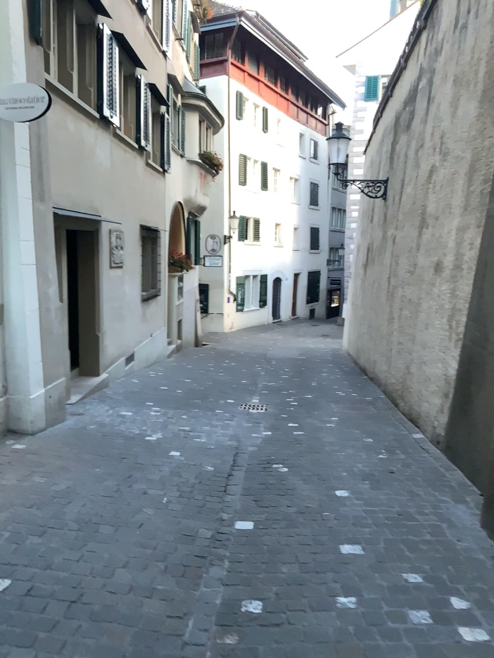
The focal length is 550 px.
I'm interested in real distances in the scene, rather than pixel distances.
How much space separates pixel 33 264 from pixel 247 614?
142 inches

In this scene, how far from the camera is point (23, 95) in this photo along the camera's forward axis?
4395 mm

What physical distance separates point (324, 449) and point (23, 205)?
10.7 ft

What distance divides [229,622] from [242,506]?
47.9 inches

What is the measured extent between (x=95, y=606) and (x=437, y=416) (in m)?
3.28

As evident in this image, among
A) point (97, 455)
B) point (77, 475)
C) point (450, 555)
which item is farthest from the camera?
point (97, 455)

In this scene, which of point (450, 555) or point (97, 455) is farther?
point (97, 455)

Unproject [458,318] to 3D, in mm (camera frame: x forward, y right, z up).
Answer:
(4496, 1737, 25)

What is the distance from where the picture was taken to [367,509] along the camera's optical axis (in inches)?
132

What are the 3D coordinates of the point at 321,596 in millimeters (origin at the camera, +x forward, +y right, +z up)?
(2367, 326, -1185)

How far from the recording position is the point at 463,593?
2393mm

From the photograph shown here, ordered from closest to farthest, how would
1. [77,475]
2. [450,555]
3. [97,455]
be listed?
[450,555] < [77,475] < [97,455]

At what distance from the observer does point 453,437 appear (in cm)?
433

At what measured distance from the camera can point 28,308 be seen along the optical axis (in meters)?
4.70

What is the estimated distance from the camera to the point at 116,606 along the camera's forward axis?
2246 mm

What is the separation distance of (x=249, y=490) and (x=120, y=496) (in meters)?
0.84

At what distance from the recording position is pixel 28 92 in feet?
14.6

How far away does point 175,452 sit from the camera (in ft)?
14.7

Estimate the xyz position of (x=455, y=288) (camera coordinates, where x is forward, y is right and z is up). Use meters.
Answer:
(4.66, 1.78, 0.29)

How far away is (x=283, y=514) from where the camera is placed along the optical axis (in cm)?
328

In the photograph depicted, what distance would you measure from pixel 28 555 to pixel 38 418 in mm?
2297
